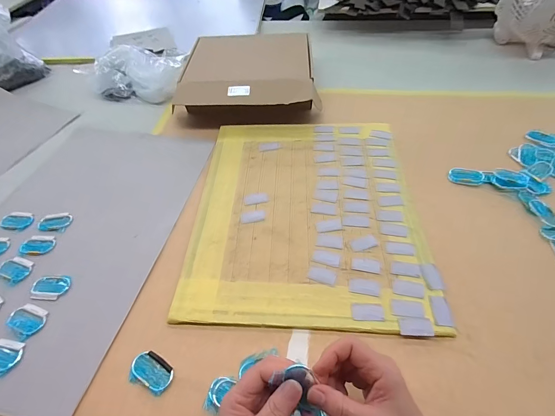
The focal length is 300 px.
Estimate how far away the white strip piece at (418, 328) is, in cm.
39.4
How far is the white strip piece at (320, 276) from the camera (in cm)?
45.2
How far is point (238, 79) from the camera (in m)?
0.72
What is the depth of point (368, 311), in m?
0.41
